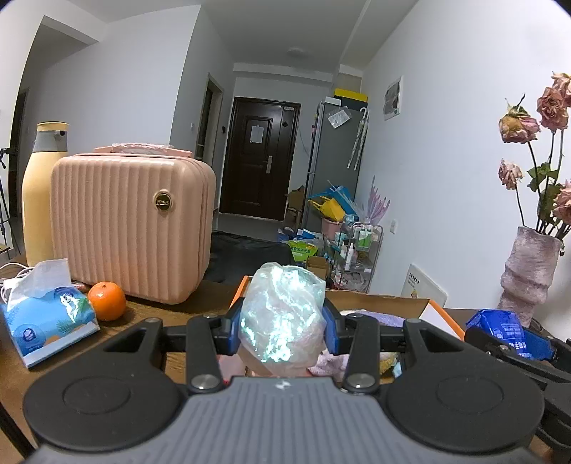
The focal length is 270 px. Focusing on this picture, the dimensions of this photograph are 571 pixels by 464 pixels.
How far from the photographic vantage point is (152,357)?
72 millimetres

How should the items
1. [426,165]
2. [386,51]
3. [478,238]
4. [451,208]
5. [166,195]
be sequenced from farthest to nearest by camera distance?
1. [386,51]
2. [426,165]
3. [451,208]
4. [478,238]
5. [166,195]

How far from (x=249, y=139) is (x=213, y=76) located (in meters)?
1.509

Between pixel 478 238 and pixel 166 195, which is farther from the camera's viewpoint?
pixel 478 238

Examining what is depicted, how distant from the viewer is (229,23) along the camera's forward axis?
7.944 ft

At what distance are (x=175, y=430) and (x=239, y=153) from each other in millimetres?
4834

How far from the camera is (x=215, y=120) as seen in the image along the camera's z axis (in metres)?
3.718

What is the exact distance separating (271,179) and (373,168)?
256.0 centimetres

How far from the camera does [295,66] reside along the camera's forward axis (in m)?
3.759

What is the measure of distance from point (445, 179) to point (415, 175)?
14.57 inches

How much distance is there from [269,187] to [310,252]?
2.383 metres

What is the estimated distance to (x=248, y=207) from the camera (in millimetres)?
4804

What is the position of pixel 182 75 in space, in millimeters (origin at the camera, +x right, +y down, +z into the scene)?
(-1032, -1663, 2210)

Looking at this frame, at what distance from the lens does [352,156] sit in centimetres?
283.6

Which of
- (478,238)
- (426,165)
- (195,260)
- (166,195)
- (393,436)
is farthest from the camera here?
(426,165)

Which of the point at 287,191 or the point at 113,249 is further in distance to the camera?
the point at 287,191

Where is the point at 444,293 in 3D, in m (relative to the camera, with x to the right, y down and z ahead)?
(0.735, 0.250, 1.051)

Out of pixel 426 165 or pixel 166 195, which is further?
pixel 426 165

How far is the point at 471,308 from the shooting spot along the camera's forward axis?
0.843 metres

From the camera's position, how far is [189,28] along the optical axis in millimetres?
2018

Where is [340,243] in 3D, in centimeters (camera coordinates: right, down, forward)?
(47.9, 4.6, 224.7)

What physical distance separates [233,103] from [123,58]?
2451 mm

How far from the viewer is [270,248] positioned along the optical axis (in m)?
1.207
